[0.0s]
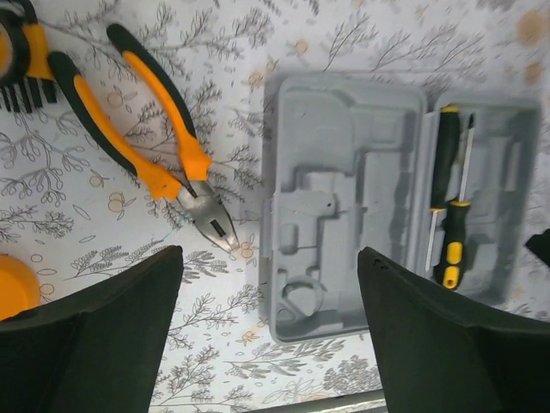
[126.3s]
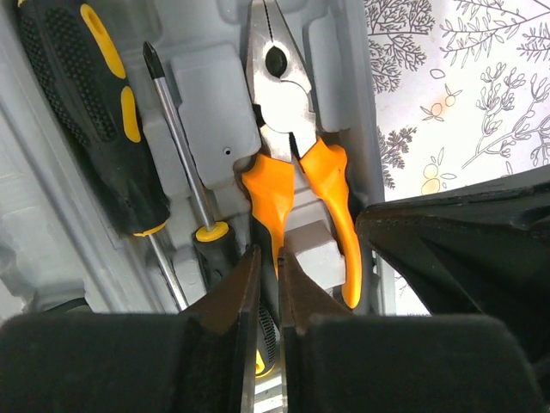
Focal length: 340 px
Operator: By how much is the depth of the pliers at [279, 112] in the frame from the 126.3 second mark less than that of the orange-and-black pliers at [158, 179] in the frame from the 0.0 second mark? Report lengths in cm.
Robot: 8.2 cm
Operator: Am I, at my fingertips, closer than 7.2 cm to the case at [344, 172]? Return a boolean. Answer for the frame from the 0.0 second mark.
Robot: false
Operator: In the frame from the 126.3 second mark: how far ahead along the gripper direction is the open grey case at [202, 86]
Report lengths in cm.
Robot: 3.3 cm
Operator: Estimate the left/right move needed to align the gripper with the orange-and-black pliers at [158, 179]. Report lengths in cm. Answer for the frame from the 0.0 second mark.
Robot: left: 7.2 cm
